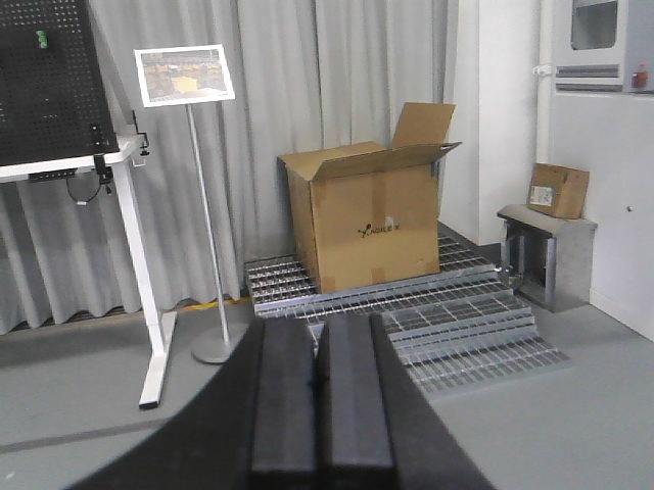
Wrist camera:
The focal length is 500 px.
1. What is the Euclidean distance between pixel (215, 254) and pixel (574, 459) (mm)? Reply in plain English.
The Euclidean distance from pixel (215, 254) to pixel (574, 459) measures 1289 mm.
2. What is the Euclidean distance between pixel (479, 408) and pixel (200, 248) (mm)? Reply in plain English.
The Euclidean distance from pixel (479, 408) to pixel (200, 248) measures 1349 mm.
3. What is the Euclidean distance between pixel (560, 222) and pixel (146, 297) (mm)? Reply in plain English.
The Euclidean distance from pixel (560, 222) to pixel (146, 297) measures 1610 mm.
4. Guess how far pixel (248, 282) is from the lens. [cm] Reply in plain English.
The distance between the lens and pixel (248, 282) is 213.1 cm.
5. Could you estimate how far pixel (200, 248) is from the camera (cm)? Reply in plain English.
Seen from the camera, pixel (200, 248) lies at a depth of 229.8 cm.
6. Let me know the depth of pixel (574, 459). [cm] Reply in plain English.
The camera is separated from pixel (574, 459) by 131.4 cm.
